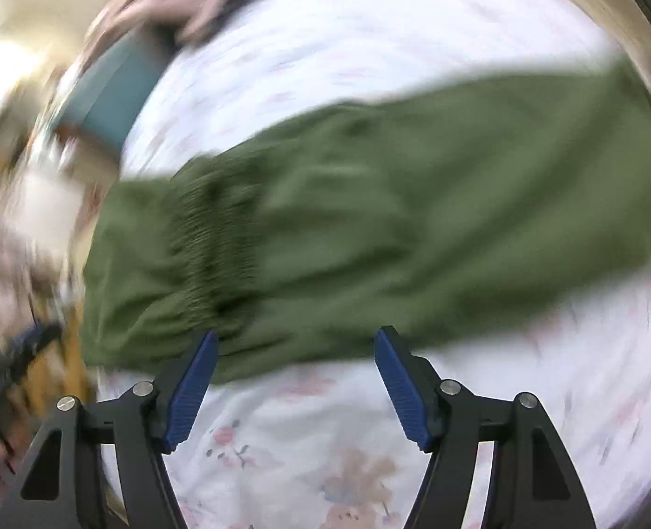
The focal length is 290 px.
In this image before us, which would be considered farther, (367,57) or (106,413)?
(367,57)

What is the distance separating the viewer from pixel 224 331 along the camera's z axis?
22.3cm

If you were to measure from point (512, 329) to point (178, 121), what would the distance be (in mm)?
593

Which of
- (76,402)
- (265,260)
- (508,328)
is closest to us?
(76,402)

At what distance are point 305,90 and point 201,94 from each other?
26.4 centimetres

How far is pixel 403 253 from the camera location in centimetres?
19.7

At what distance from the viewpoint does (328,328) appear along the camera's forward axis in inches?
7.34

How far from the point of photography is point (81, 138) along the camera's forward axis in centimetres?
39.0

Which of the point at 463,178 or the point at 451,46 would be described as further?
the point at 451,46

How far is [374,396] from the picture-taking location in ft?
0.624

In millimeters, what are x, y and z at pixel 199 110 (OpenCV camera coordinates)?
(-226, -284, 433)

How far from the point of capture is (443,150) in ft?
0.691

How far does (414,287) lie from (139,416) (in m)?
0.168

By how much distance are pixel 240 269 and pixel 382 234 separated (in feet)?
0.397

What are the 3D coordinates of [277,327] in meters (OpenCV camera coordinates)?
(-0.034, 0.045, 0.201)

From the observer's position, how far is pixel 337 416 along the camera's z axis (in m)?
0.193

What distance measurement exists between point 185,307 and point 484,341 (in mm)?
242

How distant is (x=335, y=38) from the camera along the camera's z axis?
0.347 m

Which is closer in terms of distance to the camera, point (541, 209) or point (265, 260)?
point (541, 209)

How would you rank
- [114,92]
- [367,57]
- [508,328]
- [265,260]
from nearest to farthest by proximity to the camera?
[508,328] < [265,260] < [367,57] < [114,92]

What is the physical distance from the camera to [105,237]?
0.914 feet

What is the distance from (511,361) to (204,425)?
10.52 inches

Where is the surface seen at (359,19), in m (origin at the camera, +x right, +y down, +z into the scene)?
(0.069, -0.402, 0.342)
